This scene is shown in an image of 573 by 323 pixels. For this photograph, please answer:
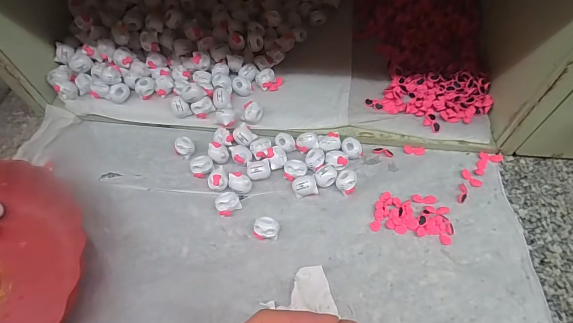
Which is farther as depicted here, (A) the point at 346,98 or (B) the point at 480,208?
(A) the point at 346,98

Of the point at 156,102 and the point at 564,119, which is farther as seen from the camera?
the point at 156,102

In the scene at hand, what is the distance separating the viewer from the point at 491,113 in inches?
15.90

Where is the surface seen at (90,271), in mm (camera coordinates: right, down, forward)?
(-191, 107, 330)

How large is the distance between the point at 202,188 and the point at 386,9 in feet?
1.18

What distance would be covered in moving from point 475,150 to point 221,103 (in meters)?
0.31

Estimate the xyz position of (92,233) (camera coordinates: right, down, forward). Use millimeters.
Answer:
(-204, 75, 354)

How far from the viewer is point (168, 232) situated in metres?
0.35

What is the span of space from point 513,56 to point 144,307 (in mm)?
463

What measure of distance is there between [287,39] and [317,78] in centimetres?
7.8

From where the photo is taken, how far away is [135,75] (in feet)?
1.41

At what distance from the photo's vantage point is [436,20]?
1.482 feet

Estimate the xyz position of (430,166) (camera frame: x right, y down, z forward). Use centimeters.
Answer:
(16.6, 0.6, 38.9)

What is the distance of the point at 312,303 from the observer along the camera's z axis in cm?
31.2

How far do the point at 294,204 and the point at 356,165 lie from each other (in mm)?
89

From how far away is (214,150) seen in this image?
0.39 metres

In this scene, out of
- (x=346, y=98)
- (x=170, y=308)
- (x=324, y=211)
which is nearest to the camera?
(x=170, y=308)

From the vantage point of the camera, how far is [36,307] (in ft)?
1.04

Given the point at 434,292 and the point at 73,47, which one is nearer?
the point at 434,292

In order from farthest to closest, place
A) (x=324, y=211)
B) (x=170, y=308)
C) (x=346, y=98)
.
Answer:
(x=346, y=98)
(x=324, y=211)
(x=170, y=308)

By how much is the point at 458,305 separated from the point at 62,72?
516mm

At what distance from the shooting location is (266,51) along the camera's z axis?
0.46 m

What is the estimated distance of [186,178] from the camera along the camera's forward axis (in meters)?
0.39
